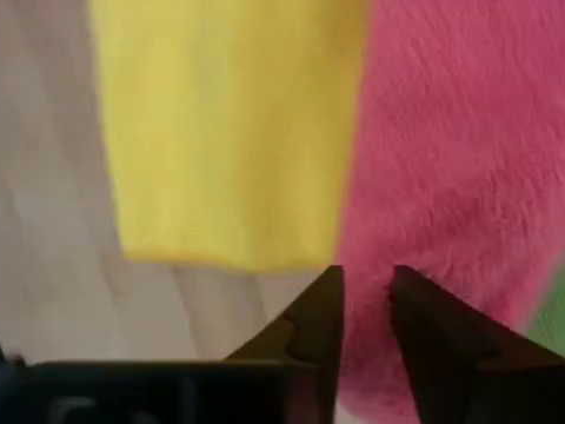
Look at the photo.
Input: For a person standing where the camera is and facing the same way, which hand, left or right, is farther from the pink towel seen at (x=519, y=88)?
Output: Left.
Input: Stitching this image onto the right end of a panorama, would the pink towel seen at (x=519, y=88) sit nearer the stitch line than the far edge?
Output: No.
